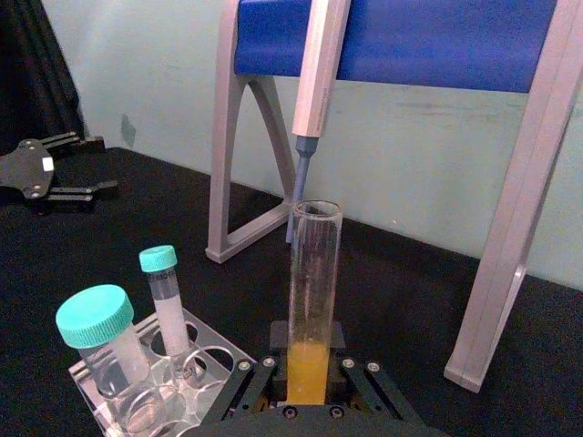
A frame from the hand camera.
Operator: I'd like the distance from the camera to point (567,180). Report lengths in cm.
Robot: 32.1
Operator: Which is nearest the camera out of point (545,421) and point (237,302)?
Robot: point (545,421)
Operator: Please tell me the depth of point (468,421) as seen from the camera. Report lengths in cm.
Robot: 24.5
